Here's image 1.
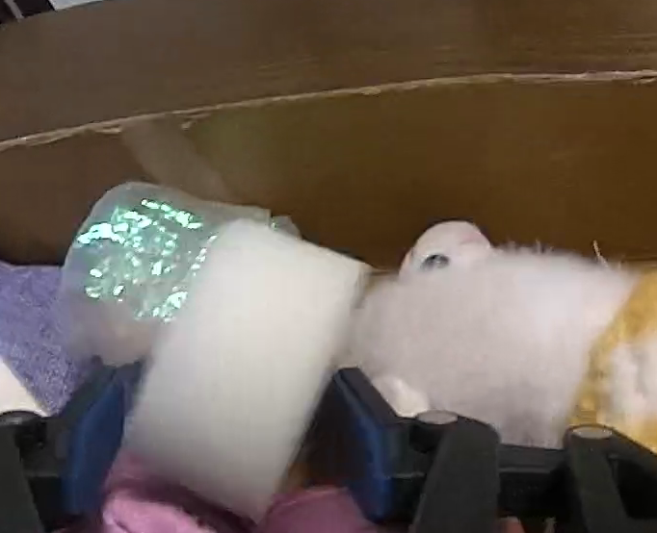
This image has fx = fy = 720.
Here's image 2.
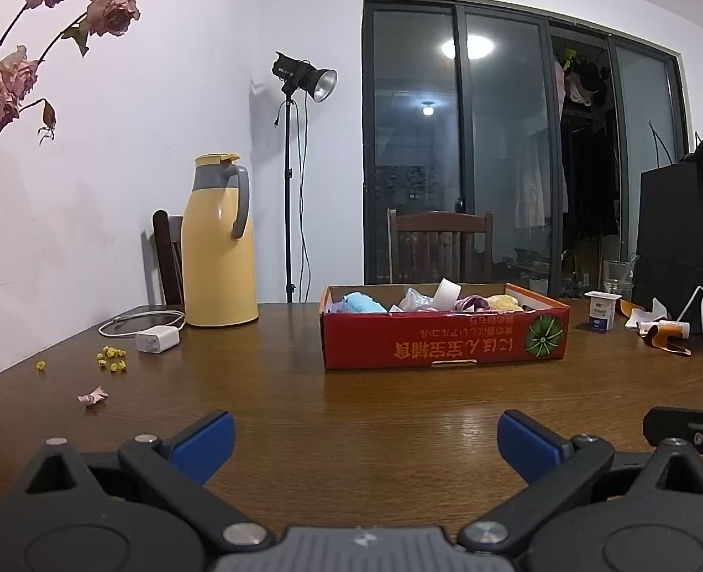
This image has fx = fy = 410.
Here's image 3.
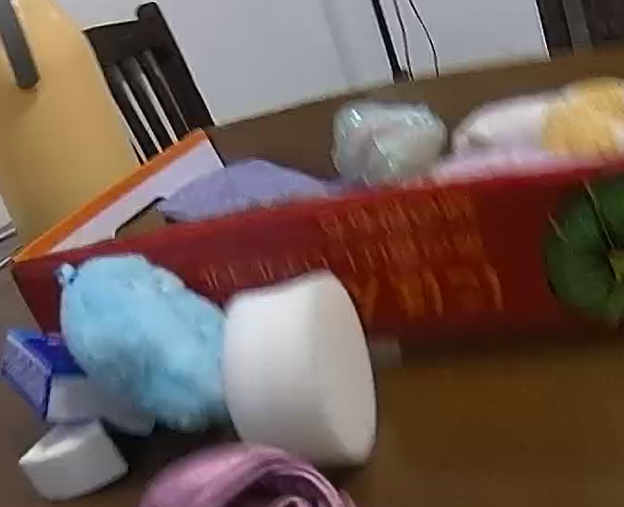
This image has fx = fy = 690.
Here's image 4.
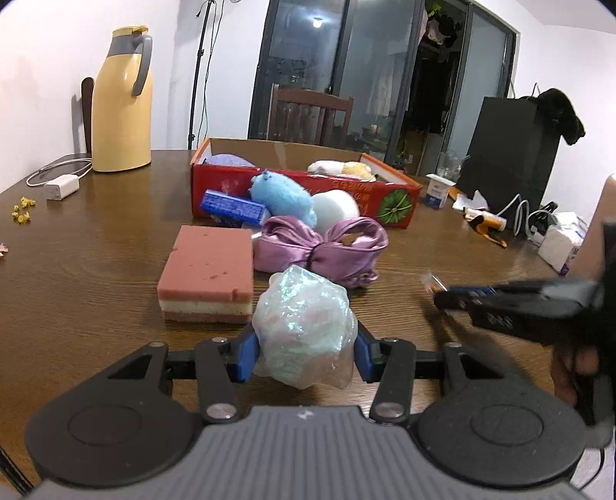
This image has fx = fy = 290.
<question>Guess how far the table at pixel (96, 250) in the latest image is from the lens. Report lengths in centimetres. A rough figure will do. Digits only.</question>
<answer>25</answer>
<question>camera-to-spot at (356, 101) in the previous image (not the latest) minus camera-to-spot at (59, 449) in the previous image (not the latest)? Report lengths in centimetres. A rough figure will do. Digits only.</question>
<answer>23</answer>
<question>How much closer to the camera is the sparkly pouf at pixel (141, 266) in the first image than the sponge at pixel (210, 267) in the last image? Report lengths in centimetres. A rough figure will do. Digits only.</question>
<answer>3</answer>
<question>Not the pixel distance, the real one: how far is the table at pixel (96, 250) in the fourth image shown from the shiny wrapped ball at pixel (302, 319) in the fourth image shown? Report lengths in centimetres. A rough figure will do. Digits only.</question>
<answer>26</answer>
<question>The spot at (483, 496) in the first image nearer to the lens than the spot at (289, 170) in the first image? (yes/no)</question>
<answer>yes</answer>
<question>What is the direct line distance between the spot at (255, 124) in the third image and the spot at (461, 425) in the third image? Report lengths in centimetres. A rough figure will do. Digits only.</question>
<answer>34</answer>
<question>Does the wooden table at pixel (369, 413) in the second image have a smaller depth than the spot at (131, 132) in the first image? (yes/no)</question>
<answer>no</answer>
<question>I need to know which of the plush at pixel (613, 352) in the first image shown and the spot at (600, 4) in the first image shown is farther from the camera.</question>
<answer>spot at (600, 4) in the first image shown</answer>
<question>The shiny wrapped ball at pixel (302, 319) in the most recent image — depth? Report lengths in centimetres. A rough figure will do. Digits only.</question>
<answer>13</answer>
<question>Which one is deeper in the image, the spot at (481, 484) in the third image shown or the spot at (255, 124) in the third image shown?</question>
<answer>spot at (255, 124) in the third image shown</answer>
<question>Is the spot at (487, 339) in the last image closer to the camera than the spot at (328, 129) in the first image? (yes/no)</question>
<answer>no</answer>
